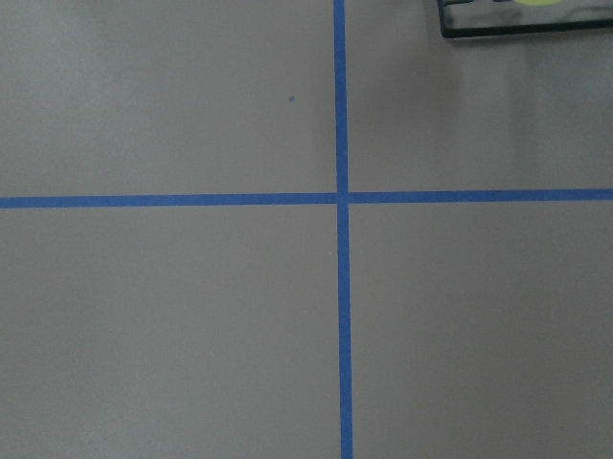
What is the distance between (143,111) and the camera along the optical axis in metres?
0.405

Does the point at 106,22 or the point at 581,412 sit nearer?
the point at 581,412

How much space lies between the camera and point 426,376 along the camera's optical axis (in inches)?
14.79

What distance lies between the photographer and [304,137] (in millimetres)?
396

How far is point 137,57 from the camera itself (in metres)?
0.410

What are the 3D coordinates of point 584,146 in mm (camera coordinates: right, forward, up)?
(241, 384, 73)

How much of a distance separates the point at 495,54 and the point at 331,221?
0.681ft

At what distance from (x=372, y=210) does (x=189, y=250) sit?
0.541 feet

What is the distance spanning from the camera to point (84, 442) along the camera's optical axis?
385mm

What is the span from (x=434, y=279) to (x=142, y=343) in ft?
0.853

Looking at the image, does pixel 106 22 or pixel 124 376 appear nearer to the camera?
pixel 124 376

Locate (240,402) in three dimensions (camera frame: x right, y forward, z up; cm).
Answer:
(-5.6, 38.1, -14.7)

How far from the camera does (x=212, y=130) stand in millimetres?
401

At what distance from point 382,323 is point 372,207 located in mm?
100

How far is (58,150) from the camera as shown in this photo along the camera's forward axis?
0.406 m

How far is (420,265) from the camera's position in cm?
38.3

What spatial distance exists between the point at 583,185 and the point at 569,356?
0.477 ft

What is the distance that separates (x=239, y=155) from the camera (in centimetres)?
39.8

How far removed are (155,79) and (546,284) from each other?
389 mm

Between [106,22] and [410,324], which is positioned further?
[106,22]

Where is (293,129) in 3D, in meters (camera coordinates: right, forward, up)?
(-0.012, 0.397, 0.091)
